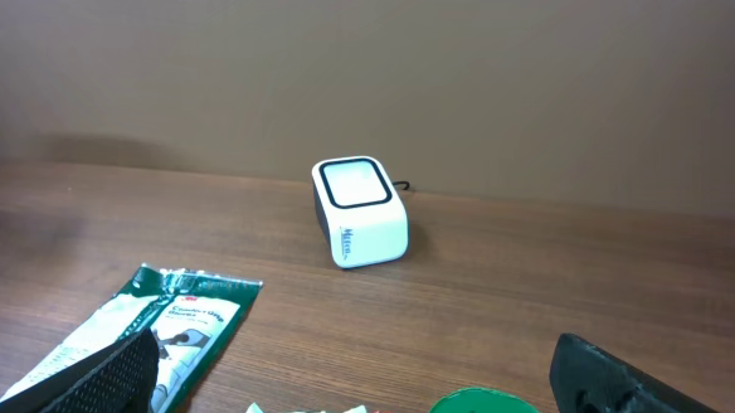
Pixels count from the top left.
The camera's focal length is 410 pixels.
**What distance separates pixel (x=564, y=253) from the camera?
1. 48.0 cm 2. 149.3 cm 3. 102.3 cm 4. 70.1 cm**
1. 48.0 cm

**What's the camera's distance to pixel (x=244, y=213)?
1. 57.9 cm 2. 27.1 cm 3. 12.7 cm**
1. 57.9 cm

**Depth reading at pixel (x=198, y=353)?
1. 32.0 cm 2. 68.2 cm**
1. 32.0 cm

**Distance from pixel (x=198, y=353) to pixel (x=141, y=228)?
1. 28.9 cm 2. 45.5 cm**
1. 28.9 cm

